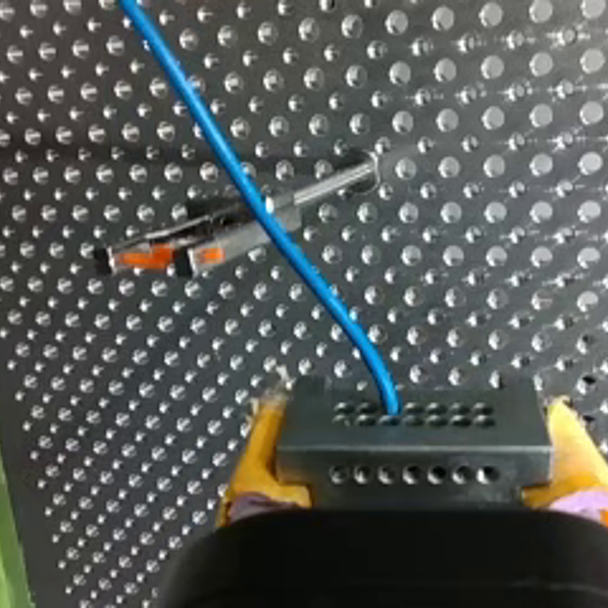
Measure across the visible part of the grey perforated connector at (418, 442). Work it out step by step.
Physical size ≈ 4.0 cm
Edges: (277, 444), (548, 441)
Size in pixels = √((548 - 277)² + (444 - 441)²) = 271 px
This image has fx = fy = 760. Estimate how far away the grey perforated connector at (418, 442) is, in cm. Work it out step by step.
Distance from the camera = focal length × physical size / size in pixels = 760 × 4.0 / 271 = 11.2 cm
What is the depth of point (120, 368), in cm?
42.8
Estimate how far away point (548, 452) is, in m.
0.11
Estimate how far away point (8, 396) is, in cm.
46.2
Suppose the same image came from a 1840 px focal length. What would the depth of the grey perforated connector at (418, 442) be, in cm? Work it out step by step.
Distance from the camera = focal length × physical size / size in pixels = 1840 × 4.0 / 271 = 27.2 cm
